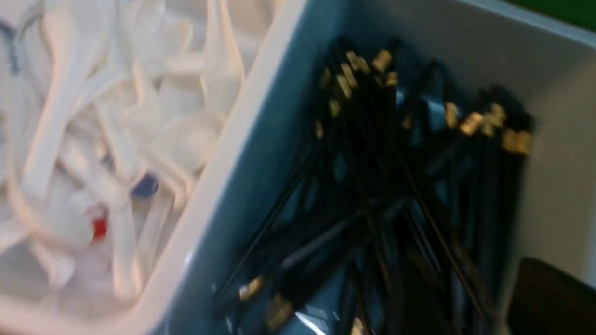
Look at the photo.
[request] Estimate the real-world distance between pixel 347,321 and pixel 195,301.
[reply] ~10.5 centimetres.
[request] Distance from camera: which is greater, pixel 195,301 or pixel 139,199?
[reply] Pixel 139,199.
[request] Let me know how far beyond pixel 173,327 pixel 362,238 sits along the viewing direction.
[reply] ~7.5 centimetres.
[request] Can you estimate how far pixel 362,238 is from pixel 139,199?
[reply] ~15.9 centimetres.
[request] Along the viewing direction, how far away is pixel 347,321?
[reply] ~28.8 centimetres.
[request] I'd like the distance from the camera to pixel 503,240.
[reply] ~31.5 centimetres.
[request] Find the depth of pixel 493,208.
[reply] ~30.6 centimetres.
